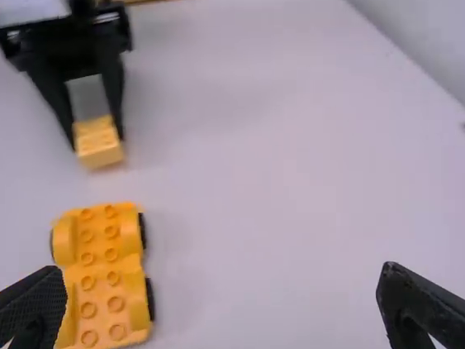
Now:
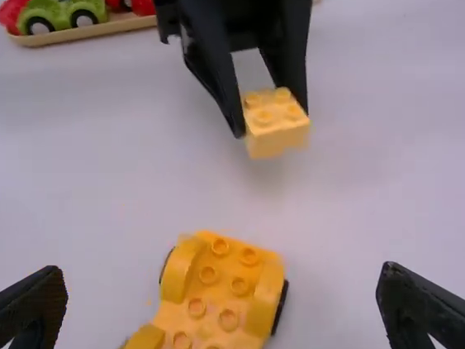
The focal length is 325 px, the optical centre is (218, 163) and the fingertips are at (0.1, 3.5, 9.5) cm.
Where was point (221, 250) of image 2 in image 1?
[88, 215]
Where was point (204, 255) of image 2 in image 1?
[80, 222]
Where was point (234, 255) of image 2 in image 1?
[99, 215]
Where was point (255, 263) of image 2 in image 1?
[115, 213]
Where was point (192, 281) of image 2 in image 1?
[77, 244]
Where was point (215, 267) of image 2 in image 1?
[89, 228]
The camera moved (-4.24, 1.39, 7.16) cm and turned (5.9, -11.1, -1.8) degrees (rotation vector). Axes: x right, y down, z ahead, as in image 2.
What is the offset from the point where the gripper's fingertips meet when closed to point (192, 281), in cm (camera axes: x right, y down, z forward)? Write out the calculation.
In image 1: (77, 244)
Lens distortion: small
With the camera's turn undone = (77, 244) rotated by (-5.9, 11.1, 1.8) degrees = (141, 271)
Disparity in x = 141 - 192 = -51 px
Pixels from centre = 141 - 218 = -77 px
Depth = (focal length * move right - pixels from centre * move ahead) / disparity = (325 * (-4.24) - (-77) * 7.16) / (-51) = (-1378 - (-551.32)) / (-51) = -826.68 / (-51) = 16.2 cm
Right of the camera = (x - centre x) * depth / focal length = (192 - 218) * 16.2 / 325 = -1.3 cm
Down from the camera = (y - centre y) * depth / focal length = (281 - 163) * 16.2 / 325 = 5.9 cm
Offset = (right, down, depth) - fingertips = (-1.3, 5.9, 16.2) - (0.1, 3.5, 9.5) = (-1.4, 2.4, 6.7) cm
Between the fingers? no
